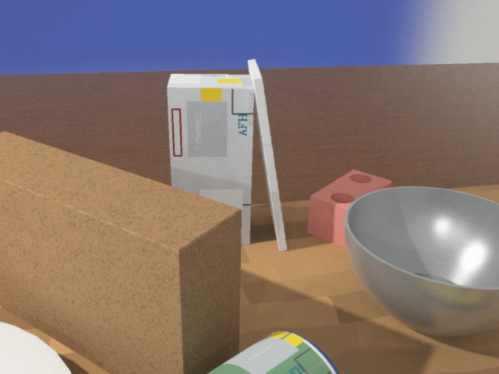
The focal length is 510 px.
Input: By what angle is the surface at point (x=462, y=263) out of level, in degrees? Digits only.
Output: 51
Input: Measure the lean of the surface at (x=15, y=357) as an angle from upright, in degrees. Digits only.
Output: 71
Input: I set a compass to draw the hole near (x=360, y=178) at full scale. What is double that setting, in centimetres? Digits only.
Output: 2
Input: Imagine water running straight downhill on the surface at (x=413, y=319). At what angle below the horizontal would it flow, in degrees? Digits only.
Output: 57
